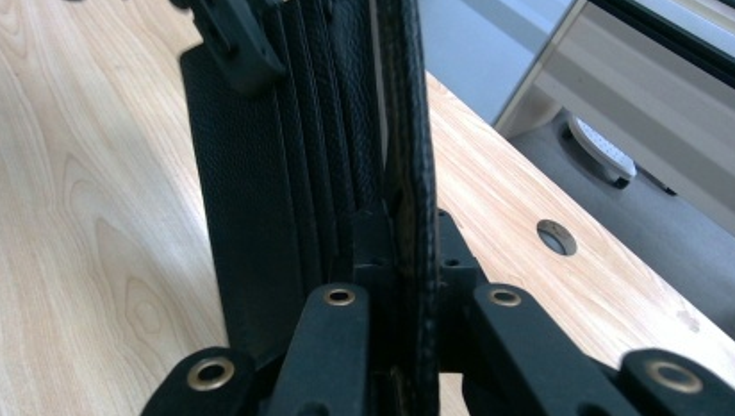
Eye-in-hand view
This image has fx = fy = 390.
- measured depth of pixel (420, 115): 0.077 m
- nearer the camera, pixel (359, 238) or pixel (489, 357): pixel (489, 357)
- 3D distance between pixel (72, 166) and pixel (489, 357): 0.350 m
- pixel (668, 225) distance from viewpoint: 1.574 m
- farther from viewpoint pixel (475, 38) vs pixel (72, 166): pixel (475, 38)
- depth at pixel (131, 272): 0.262 m
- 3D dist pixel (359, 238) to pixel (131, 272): 0.236 m
